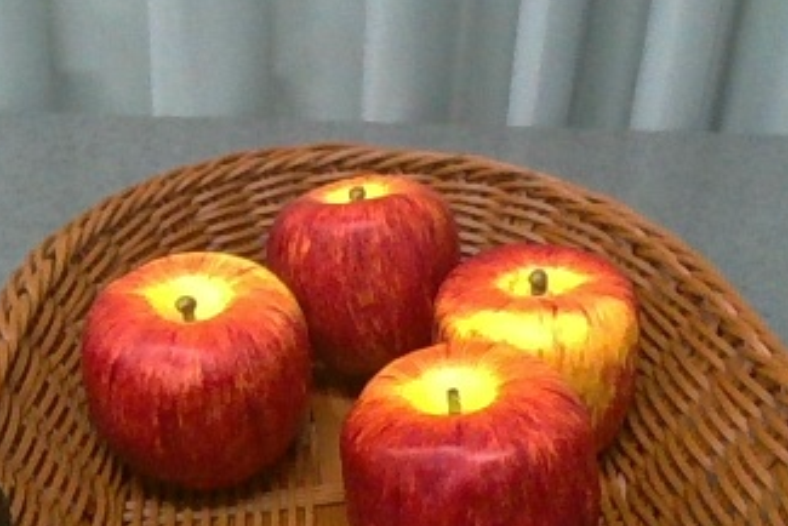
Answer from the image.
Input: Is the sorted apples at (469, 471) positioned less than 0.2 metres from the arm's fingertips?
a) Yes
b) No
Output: a) Yes
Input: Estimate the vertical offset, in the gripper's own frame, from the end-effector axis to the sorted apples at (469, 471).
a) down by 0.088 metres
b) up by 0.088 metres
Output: a) down by 0.088 metres
